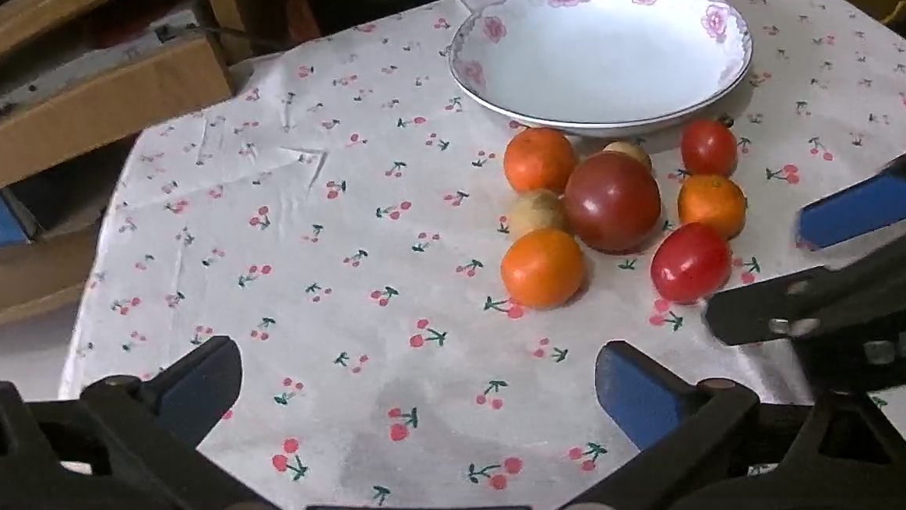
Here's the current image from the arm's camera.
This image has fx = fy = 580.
**Would the white floral plate at 592,54 be cut away before the middle if you cropped the photo bit by bit from its left side?**
no

**To stack the red tomato at 692,261 on top of the small orange at 544,265, which way across the picture must the red tomato at 692,261 be moved, left or right?**
left

